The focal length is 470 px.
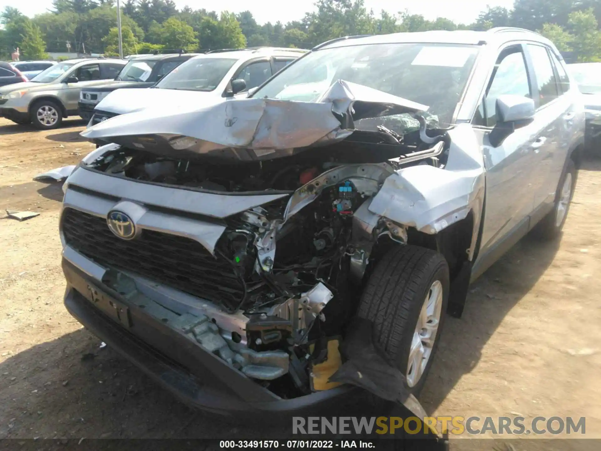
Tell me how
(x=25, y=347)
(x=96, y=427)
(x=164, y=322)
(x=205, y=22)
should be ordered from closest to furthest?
(x=164, y=322) → (x=96, y=427) → (x=25, y=347) → (x=205, y=22)

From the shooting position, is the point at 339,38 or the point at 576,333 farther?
the point at 339,38

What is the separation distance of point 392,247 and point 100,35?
90.8m

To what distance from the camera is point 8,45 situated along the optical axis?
64.5m

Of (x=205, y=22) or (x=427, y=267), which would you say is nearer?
(x=427, y=267)

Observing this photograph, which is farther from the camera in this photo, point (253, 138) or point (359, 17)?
point (359, 17)

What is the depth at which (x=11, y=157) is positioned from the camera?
903 centimetres

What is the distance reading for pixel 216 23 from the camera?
175 feet

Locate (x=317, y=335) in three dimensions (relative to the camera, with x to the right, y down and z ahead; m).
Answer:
(0.08, 0.49, 2.09)

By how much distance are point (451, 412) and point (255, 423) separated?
1.19 metres

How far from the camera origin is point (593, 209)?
598cm

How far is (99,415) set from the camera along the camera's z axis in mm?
2477

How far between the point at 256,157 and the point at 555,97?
3.25m

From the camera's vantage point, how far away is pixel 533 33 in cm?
419

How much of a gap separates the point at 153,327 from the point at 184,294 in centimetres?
19

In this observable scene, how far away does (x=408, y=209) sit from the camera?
1978mm

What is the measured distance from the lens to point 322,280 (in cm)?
211

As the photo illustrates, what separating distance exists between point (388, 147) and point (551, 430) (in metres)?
1.69

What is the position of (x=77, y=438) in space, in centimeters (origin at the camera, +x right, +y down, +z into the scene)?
(-111, 106, 233)

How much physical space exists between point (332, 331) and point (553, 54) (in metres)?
3.89

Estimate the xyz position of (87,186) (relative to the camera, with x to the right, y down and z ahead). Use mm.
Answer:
(-1109, -201, 2434)

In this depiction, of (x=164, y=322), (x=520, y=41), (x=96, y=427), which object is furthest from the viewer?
(x=520, y=41)

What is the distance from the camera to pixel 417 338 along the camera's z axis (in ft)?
7.73
